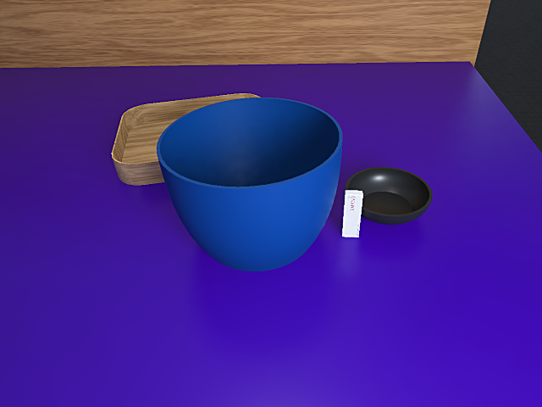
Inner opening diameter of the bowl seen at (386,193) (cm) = 8.2
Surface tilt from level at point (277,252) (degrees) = 74
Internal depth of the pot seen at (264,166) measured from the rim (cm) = 10.8
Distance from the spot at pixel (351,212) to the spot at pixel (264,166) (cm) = 12.2
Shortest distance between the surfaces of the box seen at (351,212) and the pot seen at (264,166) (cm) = 0.9
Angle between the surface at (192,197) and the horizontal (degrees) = 89
